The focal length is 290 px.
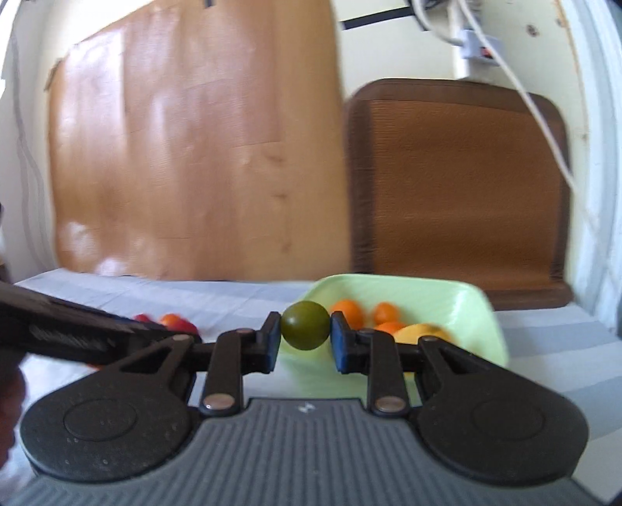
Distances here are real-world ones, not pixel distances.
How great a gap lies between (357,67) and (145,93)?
38.1 cm

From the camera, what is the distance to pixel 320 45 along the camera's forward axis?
35.2cm

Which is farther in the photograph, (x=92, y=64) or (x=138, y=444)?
(x=92, y=64)

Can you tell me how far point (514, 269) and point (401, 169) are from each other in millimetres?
244

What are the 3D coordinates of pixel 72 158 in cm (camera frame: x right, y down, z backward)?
(-55.2, -21.7, -50.6)

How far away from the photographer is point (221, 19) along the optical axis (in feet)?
1.184

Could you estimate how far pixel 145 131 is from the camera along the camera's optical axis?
449mm

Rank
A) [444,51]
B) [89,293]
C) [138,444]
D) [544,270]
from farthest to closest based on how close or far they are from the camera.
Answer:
[89,293] → [544,270] → [444,51] → [138,444]

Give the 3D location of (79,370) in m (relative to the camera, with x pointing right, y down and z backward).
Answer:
(-0.228, 0.124, -0.210)

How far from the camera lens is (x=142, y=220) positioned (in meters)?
0.500

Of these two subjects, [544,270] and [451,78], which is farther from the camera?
[544,270]

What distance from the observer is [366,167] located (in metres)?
0.375

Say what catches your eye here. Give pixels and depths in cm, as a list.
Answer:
- pale green square plastic bowl (478, 311): 22.3 cm
- round dark green tomato (305, 325): 13.2 cm

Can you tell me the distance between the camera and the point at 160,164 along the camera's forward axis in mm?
460

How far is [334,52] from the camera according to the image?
353 millimetres

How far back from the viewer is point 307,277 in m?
0.460

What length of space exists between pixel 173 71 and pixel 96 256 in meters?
0.431

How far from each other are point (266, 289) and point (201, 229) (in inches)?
6.12
